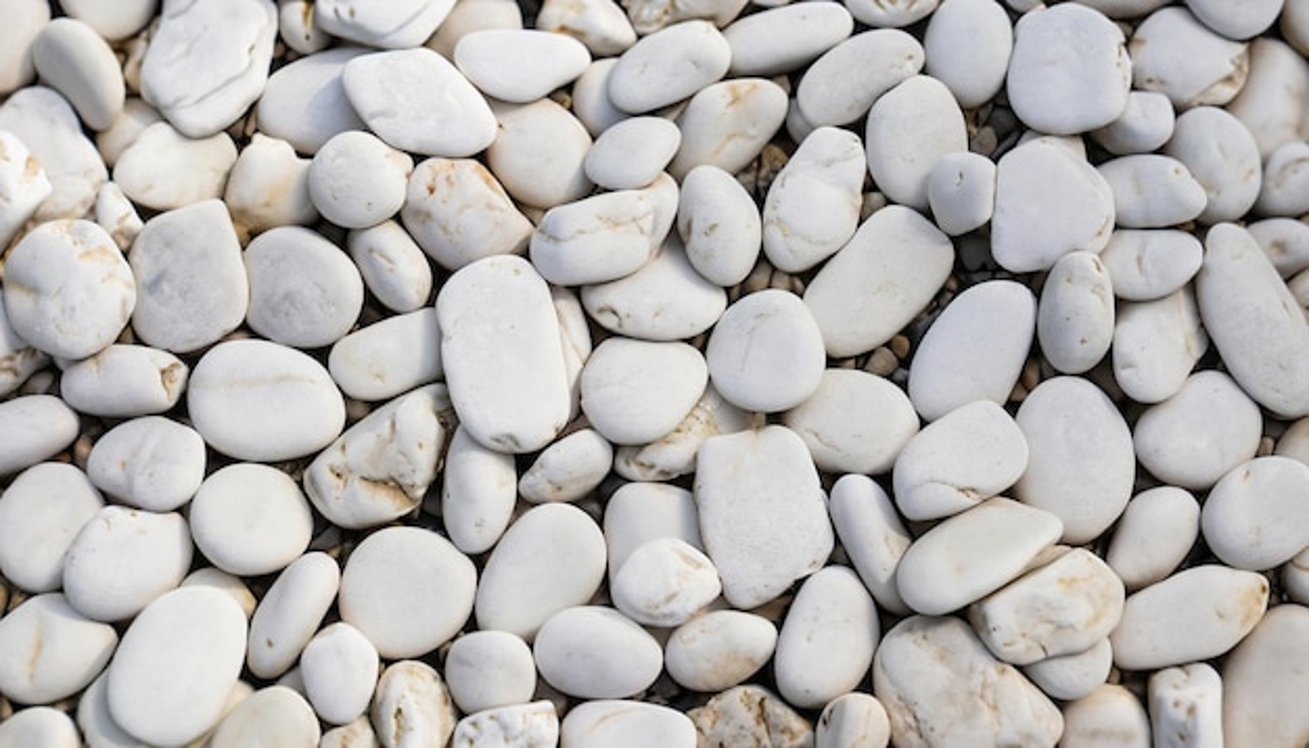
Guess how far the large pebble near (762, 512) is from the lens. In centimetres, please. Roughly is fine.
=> 54
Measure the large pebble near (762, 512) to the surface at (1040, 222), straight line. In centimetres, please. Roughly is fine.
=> 11
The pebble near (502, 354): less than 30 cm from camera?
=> no
